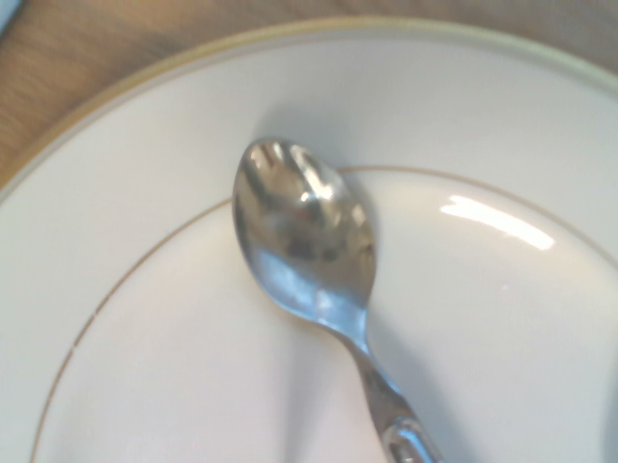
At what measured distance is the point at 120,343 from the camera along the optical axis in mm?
182

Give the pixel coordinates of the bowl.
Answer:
(193, 338)

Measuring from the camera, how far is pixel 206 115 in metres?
0.18

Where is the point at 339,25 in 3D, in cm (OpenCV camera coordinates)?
(0.9, -6.1, 18.0)

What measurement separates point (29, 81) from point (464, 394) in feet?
0.58

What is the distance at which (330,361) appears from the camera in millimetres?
179

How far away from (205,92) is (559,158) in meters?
0.11

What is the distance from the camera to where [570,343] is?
170 mm

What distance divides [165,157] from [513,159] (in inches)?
4.09

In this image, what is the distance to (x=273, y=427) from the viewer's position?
17.6cm

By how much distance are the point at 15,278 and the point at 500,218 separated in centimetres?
14.3

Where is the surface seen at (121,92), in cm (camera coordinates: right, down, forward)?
(-5.8, -4.1, 18.0)

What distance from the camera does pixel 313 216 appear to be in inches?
6.68

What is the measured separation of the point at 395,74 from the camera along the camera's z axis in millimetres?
174

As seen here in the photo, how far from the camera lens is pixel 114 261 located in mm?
180
